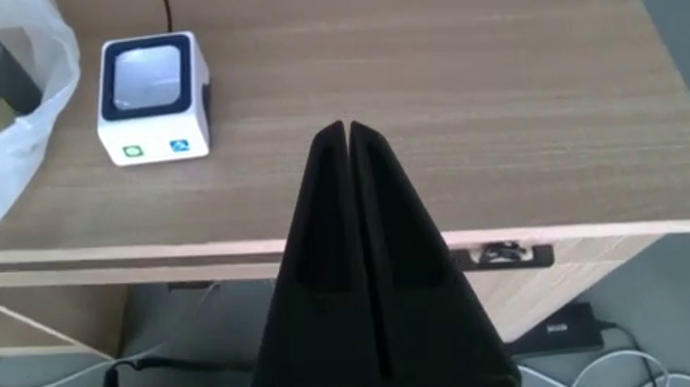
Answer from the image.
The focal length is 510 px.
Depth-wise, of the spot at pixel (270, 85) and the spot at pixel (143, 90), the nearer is the spot at pixel (143, 90).
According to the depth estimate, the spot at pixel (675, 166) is 43 cm from the camera.
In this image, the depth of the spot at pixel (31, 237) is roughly 38 cm.
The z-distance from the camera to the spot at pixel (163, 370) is 94 cm.
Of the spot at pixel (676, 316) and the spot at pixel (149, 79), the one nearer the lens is the spot at pixel (149, 79).
